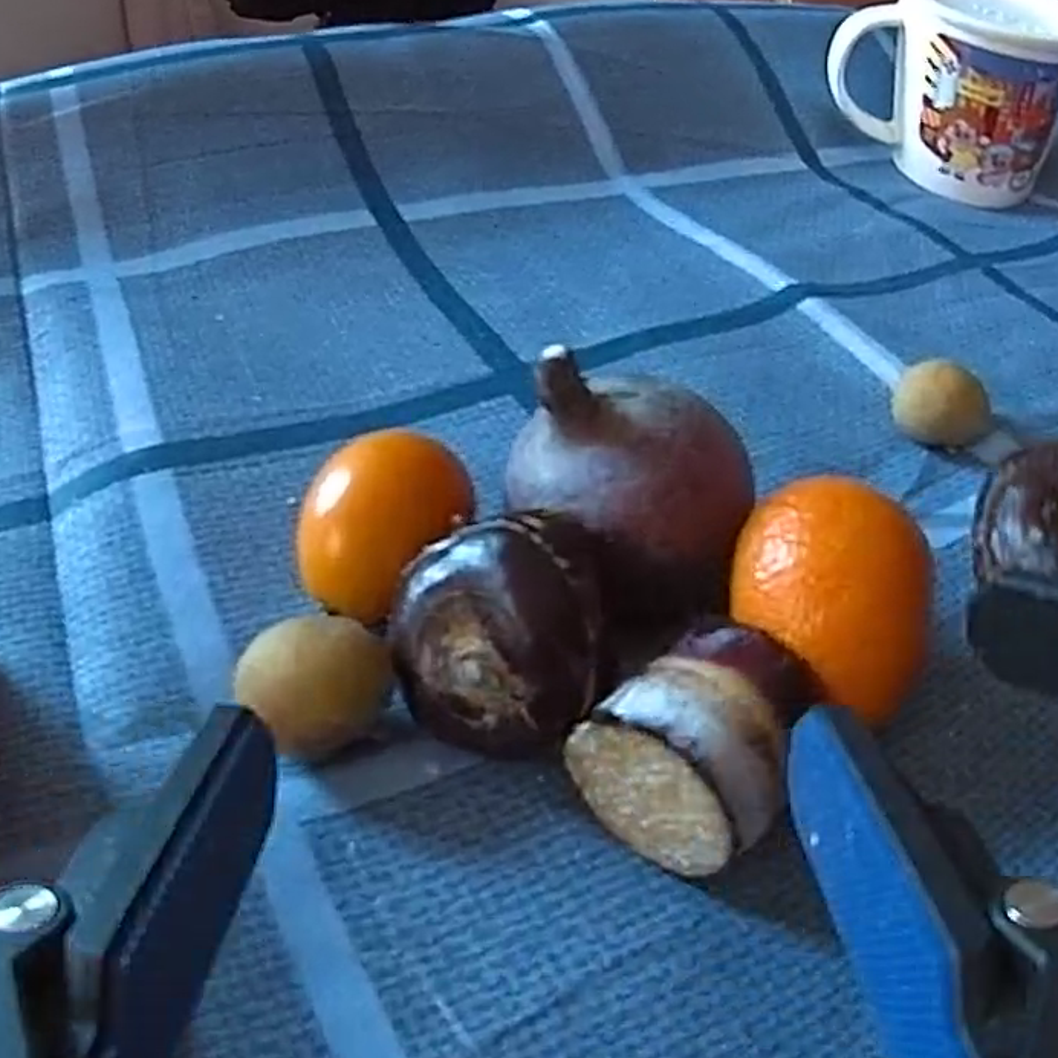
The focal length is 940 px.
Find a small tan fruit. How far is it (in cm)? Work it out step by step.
Pixel: (315, 688)
Opposite edges: (271, 627), (367, 738)
Size in pixels = √((367 − 271)² + (738 − 627)²) = 147 px
Real size ≈ 2.6 cm
Distance = focal length × real size ÷ size in pixels = 940 × 2.6 ÷ 147 = 16.6 cm
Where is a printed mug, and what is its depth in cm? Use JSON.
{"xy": [980, 107], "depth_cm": 35.5}
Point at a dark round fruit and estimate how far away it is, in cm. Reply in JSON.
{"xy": [499, 635], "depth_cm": 15.3}
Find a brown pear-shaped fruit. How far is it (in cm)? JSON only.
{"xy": [632, 474], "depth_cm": 17.0}
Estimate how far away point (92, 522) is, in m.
0.21
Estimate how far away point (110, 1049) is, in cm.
6.1
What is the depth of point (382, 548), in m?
0.18
